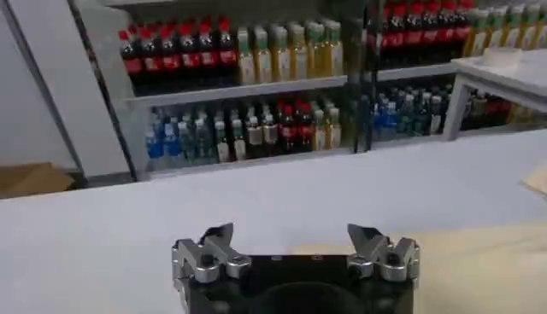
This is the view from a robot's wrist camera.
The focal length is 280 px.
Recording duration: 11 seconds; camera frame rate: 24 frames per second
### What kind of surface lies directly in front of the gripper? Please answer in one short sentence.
A flat white tabletop lies in front of the gripper.

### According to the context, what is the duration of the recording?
11 seconds

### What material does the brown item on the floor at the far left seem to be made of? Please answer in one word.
Cardboard

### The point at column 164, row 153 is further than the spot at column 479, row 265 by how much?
94.7 centimeters

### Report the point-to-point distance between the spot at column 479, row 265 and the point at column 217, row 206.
29.7 centimeters

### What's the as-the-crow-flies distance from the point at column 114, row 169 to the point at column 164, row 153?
94.0 centimeters

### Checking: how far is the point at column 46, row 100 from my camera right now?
164.8 centimeters

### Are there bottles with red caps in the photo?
Yes, there are.

